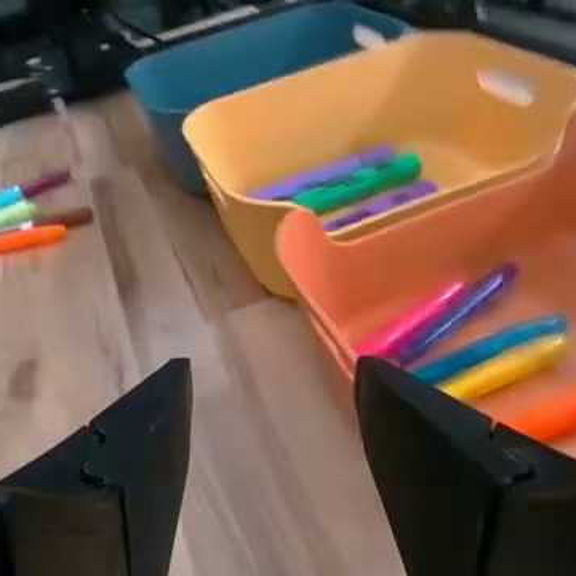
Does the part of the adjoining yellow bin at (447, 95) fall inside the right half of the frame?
yes
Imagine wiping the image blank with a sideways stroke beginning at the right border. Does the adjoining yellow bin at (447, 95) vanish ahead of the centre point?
yes
